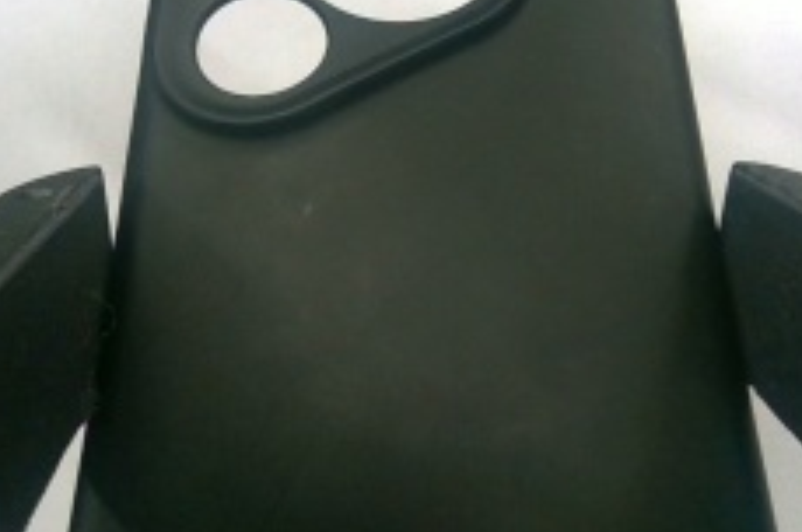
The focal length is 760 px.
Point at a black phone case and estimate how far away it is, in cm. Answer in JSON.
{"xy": [418, 449], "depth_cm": 8.2}
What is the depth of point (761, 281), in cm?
8.6
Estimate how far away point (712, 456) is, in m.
0.082
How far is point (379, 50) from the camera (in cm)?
9.8
